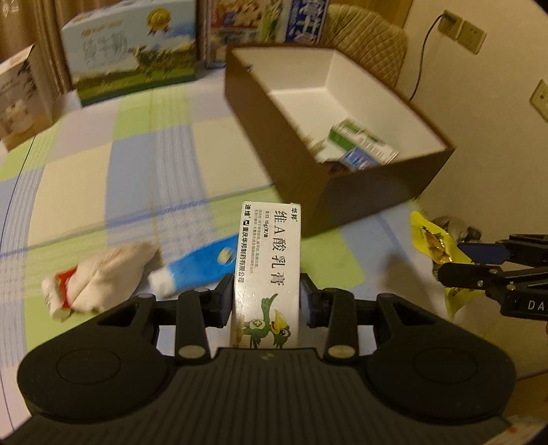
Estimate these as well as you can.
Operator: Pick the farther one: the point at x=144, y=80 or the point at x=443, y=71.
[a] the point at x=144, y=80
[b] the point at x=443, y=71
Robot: b
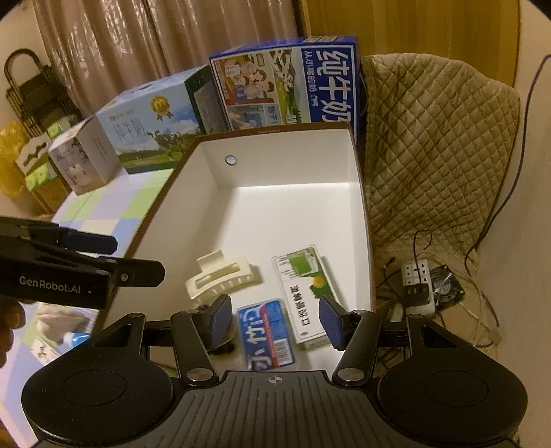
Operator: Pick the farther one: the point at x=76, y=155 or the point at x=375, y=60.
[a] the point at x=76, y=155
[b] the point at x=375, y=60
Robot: a
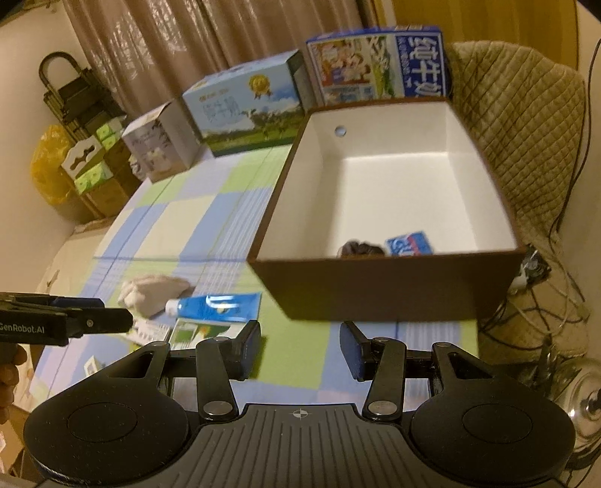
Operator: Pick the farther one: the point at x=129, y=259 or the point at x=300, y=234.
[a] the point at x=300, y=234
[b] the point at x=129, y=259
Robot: b
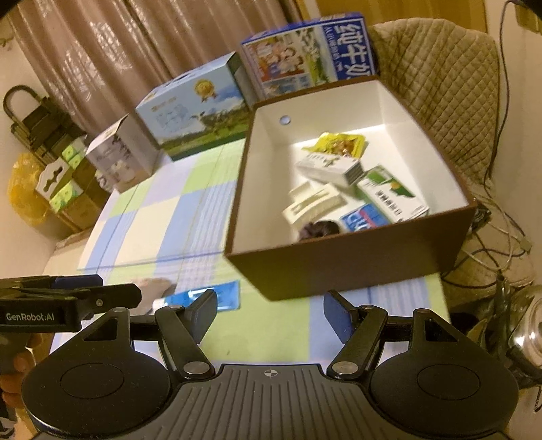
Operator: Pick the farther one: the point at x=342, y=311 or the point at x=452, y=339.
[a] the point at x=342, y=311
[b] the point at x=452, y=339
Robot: a
